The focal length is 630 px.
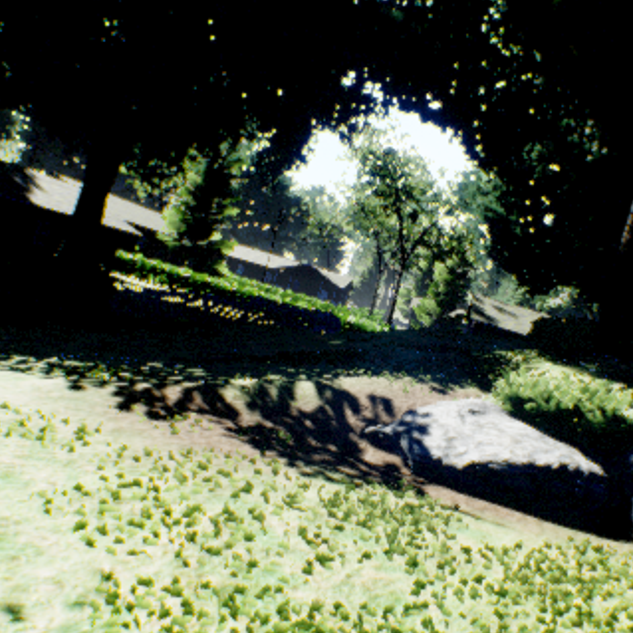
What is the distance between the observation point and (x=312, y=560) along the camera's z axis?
6122mm

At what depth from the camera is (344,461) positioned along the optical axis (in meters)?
10.3

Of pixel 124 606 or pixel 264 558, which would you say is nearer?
pixel 124 606

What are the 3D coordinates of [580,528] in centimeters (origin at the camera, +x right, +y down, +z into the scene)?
(439, 354, 983)

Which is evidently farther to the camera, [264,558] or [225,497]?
[225,497]

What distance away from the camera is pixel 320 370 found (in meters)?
14.7

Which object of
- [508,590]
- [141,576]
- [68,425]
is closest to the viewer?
[141,576]

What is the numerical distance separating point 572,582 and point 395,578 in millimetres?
2541

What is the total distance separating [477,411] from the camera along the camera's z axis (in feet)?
38.9

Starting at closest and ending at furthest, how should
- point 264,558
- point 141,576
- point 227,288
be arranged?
point 141,576 → point 264,558 → point 227,288

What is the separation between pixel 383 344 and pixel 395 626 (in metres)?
15.4

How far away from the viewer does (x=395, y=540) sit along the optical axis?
734 cm

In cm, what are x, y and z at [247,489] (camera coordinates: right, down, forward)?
(-79, 213, 776)

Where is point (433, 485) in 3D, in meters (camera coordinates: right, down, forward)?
(2.00, 2.85, 10.26)

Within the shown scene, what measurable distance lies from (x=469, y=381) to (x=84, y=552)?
10211mm

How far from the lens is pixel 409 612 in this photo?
558 centimetres

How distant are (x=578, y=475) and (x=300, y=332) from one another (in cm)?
1993

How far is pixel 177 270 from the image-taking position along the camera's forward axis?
180ft

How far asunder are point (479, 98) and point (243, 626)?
91.8ft

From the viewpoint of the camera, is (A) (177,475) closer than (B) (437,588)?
No

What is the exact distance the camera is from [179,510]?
265 inches

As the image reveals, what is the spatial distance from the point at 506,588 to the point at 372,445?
495 cm

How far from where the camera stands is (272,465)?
9.15 metres
